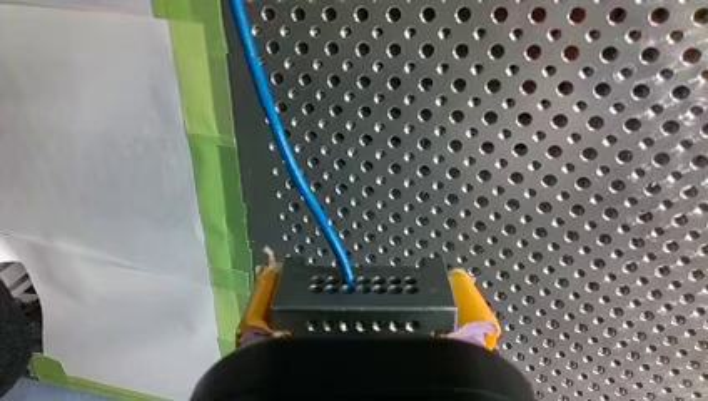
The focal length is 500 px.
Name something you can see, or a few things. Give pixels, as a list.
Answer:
- black connector (363,296)
- blue cable (284,142)

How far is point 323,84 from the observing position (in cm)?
33.1

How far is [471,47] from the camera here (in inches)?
11.62

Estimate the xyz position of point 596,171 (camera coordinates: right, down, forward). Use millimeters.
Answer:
(150, -27, 314)

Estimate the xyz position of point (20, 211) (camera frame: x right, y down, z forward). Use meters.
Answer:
(-0.341, -0.003, 0.513)

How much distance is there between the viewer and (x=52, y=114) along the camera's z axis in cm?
41.9

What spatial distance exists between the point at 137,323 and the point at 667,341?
1.604 ft

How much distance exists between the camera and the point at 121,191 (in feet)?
1.46

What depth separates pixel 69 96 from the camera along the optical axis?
40.2 cm

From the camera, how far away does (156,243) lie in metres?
0.46

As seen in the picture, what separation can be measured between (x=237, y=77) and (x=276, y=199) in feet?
0.32

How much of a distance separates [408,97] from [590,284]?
0.18m

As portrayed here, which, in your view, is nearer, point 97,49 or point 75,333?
point 97,49

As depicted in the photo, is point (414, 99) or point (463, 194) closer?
point (414, 99)

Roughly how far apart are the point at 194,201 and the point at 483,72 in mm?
251

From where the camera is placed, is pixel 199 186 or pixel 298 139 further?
pixel 199 186

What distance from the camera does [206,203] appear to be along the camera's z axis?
413 mm

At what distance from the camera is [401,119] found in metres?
0.33
